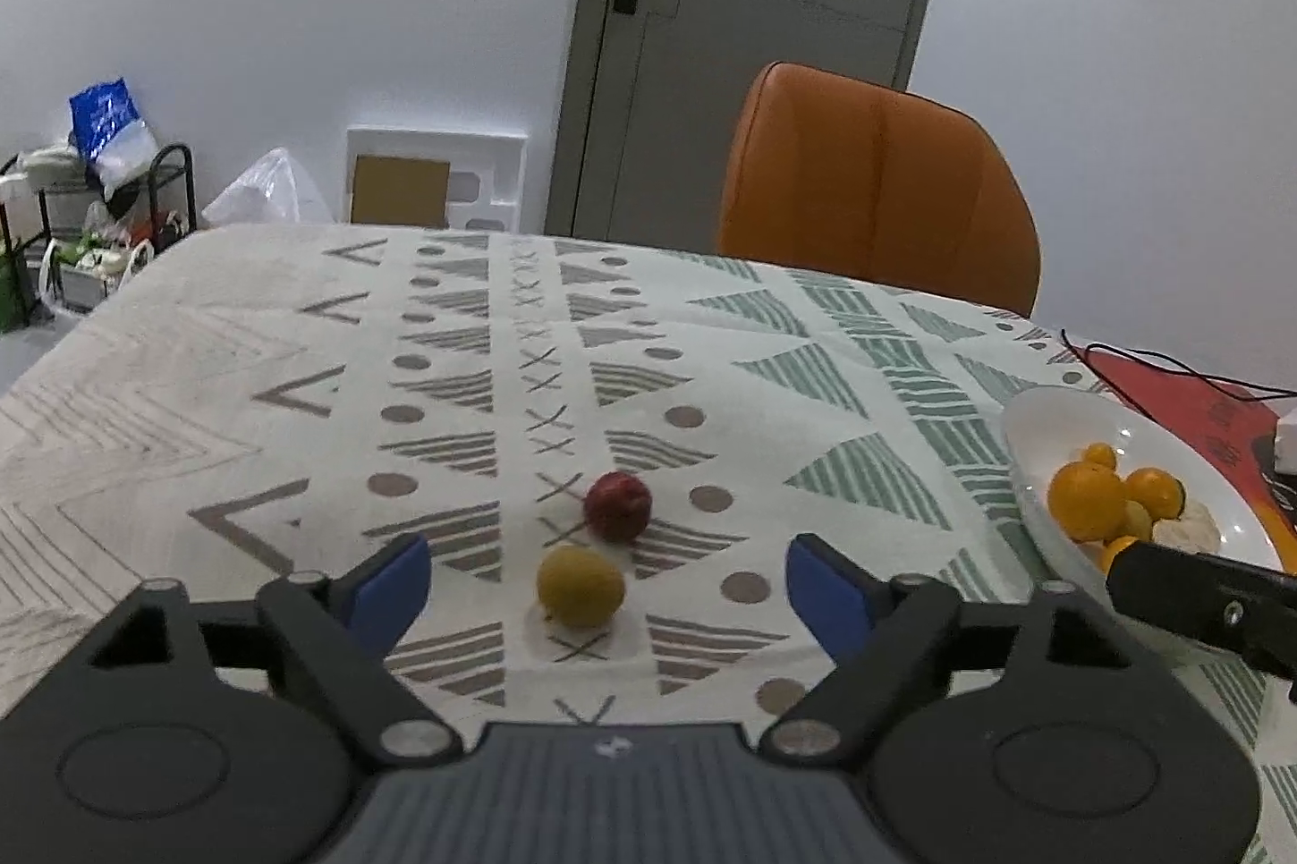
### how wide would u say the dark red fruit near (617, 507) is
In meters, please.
Just about 0.024 m.

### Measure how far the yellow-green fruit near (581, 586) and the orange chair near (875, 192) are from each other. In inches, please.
Close to 27.9 in.

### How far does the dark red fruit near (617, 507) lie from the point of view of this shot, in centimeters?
Estimated at 23.0 cm.

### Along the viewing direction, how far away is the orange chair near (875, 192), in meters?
The orange chair near (875, 192) sits about 0.749 m away.

